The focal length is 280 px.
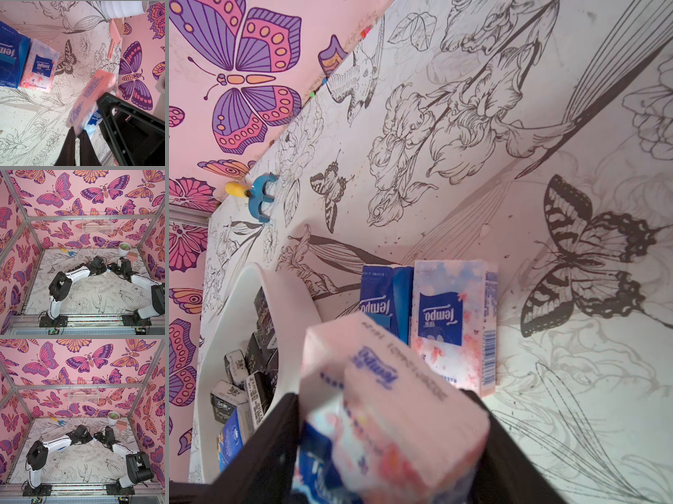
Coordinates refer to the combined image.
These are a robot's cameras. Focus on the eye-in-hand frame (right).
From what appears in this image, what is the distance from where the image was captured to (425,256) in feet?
0.77

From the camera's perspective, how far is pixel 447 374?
0.18 m

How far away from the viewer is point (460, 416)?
0.246ft

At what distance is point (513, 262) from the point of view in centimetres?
19.3

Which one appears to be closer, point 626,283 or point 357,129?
point 626,283

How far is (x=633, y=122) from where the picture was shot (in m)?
0.17

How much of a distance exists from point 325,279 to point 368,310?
0.374 ft

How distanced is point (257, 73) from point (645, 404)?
1.699 ft

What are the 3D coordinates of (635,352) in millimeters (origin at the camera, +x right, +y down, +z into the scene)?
(101, 45, 155)

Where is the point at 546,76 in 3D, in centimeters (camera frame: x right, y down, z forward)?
(7.9, -10.6, 19.6)

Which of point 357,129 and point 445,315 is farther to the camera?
point 357,129

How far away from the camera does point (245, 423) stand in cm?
29.4

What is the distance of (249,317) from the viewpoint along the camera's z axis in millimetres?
363

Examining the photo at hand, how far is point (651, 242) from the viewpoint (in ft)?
0.51

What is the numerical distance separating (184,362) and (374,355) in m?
0.80

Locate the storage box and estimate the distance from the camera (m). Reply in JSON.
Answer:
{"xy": [247, 296], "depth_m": 0.344}

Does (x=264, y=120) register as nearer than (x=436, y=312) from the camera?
No

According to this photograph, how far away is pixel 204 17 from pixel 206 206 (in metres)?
0.50
